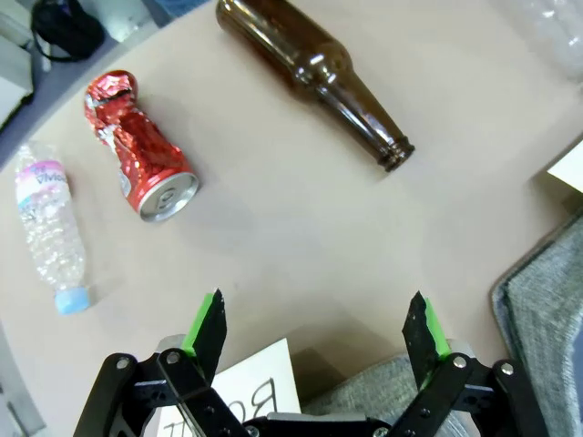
**Give me the range from the camera to the blue cap at (72,300). No need to be exact. Say it as you would aloud.**
twenty-three centimetres

**How much further from the lens than the spot at pixel (478,335) is the spot at pixel (140,226)? No need to be exact. Say it as you would aloud.**
five centimetres

**Is distance camera to the crushed red can at (139,150) smaller than 50 centimetres? Answer yes or no.**
yes

**The spot at pixel (414,410) is how far from the camera? No need to be exact. Say it as you would aloud.**
seven centimetres

**From the camera's point of view, which is nearer: the spot at pixel (547,362) or the spot at pixel (334,326)?**
the spot at pixel (547,362)

**Can you tell if the spot at pixel (238,62) is more than 20 centimetres away from the camera? Answer yes or no.**
yes

